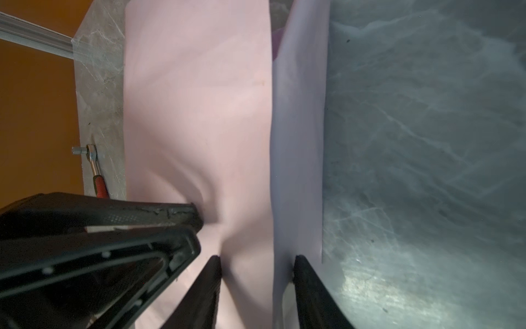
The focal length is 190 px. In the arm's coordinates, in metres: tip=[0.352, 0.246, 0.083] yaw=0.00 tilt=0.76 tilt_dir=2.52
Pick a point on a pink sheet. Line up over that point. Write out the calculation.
Pink sheet: at (203, 155)
Where the gripper would land: (254, 264)
Gap right in the image ≈ -0.023 m
Gap up in the image ≈ 0.052 m
Image right, in the arm's axes = (cos(yaw), sin(yaw)) = (cos(0.00), sin(0.00)) = (1.000, 0.000)
Image up, in the arm's axes = (-sin(yaw), cos(yaw)) = (0.000, 1.000)
Move = gap right * image right + gap up * image up = -0.023 * (1.000, 0.000) + 0.052 * (0.000, 1.000) = (-0.023, 0.052) m
New position = tip + move = (0.352, 0.246) + (-0.023, 0.052) = (0.329, 0.298) m
Length of the move = sqrt((-0.023)^2 + 0.052^2) = 0.057 m
Lined up before the move (within 0.02 m)? 0.057 >= 0.02, so no
